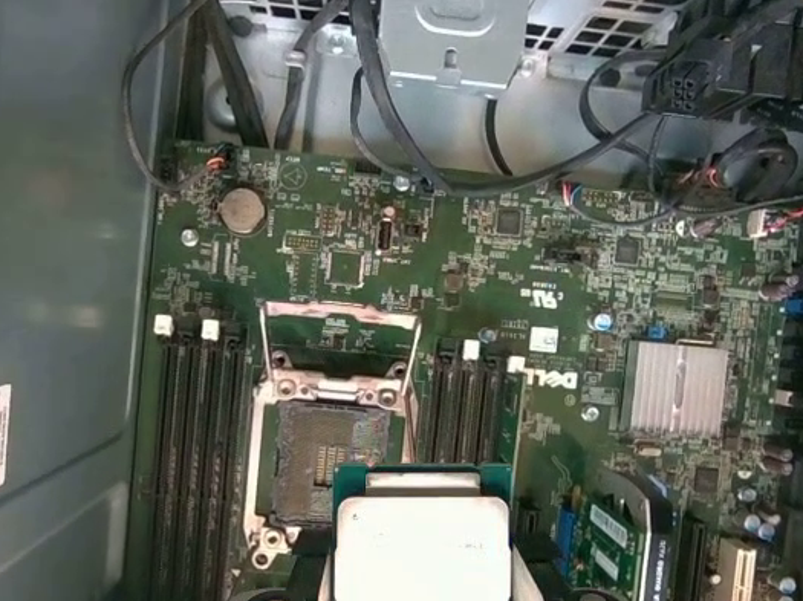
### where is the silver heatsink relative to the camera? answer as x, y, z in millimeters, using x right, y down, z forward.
(134, 27, 284)

